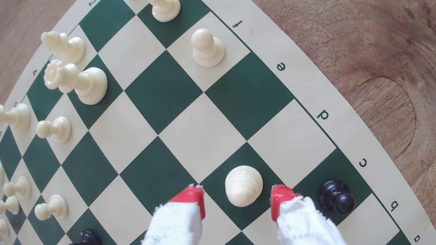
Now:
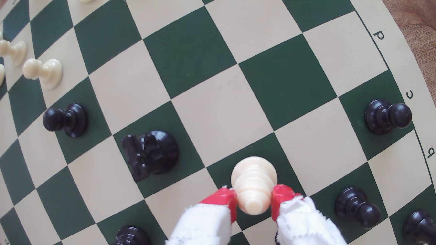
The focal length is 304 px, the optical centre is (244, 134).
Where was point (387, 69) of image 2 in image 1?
[336, 148]
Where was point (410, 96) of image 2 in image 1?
[364, 164]
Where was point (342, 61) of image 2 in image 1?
[288, 156]
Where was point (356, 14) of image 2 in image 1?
[296, 102]
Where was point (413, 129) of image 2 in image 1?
[371, 192]
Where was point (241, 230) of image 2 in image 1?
out of view
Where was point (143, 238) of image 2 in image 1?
out of view
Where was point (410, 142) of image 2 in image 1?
[370, 204]
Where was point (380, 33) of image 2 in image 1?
[324, 113]
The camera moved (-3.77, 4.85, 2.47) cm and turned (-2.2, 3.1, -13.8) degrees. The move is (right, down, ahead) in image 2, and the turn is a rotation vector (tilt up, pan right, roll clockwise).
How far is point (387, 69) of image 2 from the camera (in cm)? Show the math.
Match in image 1: (336, 148)
Lens distortion: too large to triangulate
Estimated depth ≈ 14.5 cm
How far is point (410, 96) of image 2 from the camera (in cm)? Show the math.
Match in image 1: (364, 164)
Lens distortion: too large to triangulate
Estimated depth ≈ 14.6 cm
